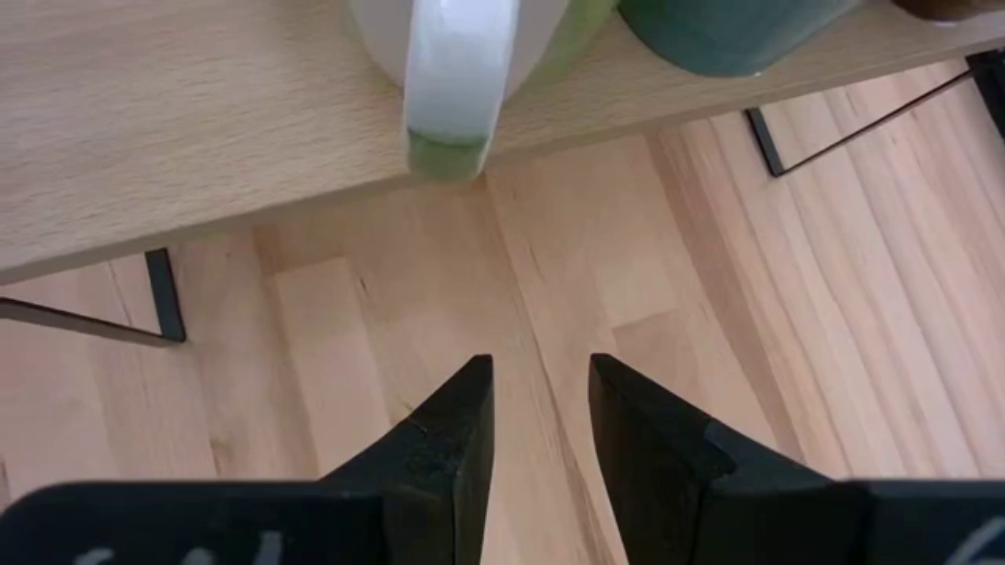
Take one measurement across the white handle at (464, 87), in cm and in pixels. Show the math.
Actual size: about 1.5 cm
Edge pixels: (405, 82), (505, 92)
Size in pixels = sqrt((505 - 405)^2 + (92 - 82)^2) = 100 px
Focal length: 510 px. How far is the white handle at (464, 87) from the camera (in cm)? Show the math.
Distance = focal length * actual size / size in pixels = 510 * 1.5 / 100 = 7.7 cm
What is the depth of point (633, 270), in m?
0.316
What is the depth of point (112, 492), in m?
0.034
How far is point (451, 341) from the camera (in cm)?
29.2
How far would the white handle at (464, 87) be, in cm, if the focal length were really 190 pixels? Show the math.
Distance = focal length * actual size / size in pixels = 190 * 1.5 / 100 = 2.9 cm
